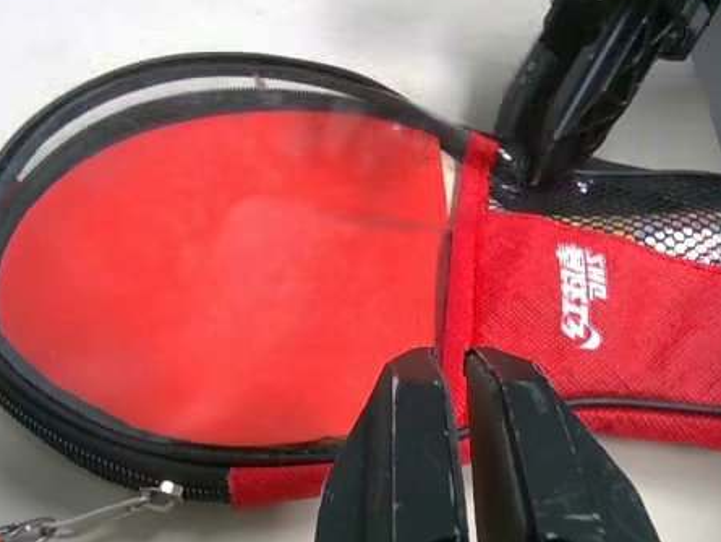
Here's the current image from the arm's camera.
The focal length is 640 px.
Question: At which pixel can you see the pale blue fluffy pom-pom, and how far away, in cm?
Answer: I'd need a view that shows the pale blue fluffy pom-pom, and this one doesn't.

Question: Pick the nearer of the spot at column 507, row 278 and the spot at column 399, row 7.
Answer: Closer: the spot at column 507, row 278

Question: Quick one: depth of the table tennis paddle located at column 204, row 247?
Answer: About 20.0 cm from the camera.

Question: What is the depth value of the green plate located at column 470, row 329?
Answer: I'd need a view that shows the green plate, and this one doesn't.

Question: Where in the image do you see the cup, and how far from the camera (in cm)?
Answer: I'd need a view that shows the cup, and this one doesn't.

